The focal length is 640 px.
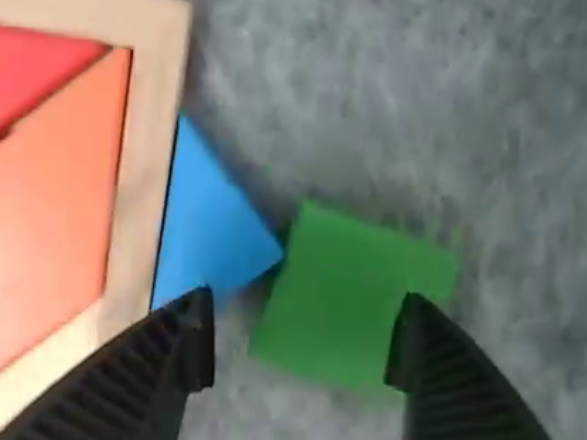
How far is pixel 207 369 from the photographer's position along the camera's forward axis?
11.7cm

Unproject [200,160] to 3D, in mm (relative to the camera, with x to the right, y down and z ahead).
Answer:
(-18, -12, 124)

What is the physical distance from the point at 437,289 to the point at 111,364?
0.067 meters

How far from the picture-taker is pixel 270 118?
0.434 ft

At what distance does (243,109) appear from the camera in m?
0.131

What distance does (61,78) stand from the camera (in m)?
0.117

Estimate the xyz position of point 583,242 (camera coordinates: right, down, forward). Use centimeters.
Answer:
(6.3, 0.5, 14.4)

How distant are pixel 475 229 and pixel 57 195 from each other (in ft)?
0.287

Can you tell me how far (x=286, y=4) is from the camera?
0.129 m

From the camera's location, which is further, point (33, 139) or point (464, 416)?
point (33, 139)

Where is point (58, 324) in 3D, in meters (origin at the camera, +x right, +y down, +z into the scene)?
(-0.047, 0.021, 0.125)

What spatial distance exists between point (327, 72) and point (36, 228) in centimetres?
6.6

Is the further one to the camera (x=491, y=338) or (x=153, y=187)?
(x=491, y=338)

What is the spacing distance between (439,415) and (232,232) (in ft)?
0.175

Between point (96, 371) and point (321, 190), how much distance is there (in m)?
0.060

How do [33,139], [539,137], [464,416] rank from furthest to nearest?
1. [539,137]
2. [33,139]
3. [464,416]

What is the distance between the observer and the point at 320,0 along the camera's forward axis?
0.130m

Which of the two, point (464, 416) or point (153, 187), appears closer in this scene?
point (464, 416)

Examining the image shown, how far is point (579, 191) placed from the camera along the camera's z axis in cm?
14.2

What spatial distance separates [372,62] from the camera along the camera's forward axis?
0.133m

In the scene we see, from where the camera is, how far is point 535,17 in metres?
0.135

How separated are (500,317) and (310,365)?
0.045 m

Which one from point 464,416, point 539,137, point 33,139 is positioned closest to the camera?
point 464,416
